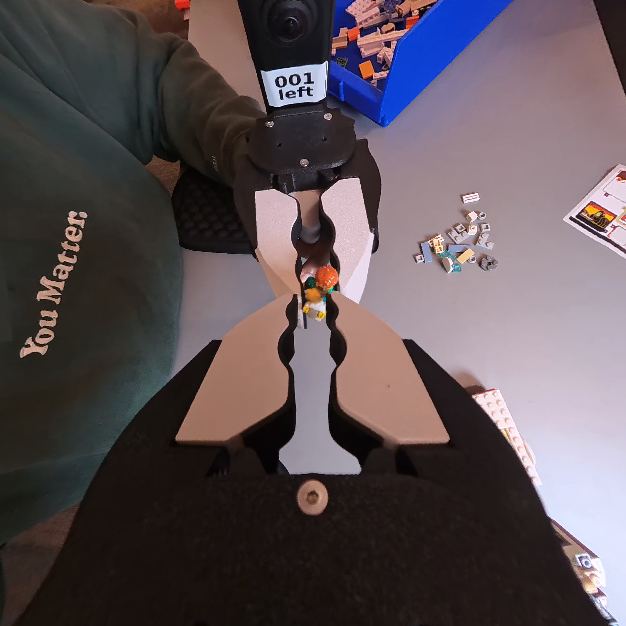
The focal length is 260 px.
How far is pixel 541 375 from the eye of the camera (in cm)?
25.5

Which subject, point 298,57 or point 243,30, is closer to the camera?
point 298,57

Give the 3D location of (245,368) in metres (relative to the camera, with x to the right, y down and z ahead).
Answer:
(-0.021, 0.018, 0.083)

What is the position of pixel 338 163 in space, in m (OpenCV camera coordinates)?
(0.016, -0.096, 0.168)

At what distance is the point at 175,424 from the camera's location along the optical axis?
67 mm

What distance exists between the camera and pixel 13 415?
0.634 ft

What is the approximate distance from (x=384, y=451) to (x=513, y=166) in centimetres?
37.6

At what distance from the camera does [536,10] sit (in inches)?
12.95

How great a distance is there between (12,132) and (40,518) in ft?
1.03

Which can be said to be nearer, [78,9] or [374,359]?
[374,359]

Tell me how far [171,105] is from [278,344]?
0.35m

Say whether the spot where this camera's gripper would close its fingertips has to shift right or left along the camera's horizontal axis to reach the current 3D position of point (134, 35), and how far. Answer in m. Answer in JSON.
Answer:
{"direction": "left", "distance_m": 0.190}

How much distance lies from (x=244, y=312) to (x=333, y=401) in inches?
10.89

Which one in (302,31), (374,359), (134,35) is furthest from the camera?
(134,35)

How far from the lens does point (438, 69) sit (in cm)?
32.7

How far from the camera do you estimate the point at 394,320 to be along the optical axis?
29.3cm

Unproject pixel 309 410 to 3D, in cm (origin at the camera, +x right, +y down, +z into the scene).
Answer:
(-0.3, 10.9, 29.3)

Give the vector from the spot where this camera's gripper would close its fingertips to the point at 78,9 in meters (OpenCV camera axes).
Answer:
(-0.220, -0.278, 0.103)

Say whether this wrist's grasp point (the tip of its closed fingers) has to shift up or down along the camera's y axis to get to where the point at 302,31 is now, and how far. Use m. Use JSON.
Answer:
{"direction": "up", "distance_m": 0.131}

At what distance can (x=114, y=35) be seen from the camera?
0.873 feet

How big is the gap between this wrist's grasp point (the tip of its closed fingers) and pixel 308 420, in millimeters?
195

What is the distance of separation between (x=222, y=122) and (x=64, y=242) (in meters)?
0.19

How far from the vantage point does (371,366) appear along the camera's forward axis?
84 millimetres

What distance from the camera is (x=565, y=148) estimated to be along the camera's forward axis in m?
0.29

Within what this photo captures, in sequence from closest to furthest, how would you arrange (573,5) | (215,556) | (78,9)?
(215,556)
(78,9)
(573,5)

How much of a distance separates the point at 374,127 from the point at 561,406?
0.38 metres

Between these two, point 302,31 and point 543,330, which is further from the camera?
point 543,330
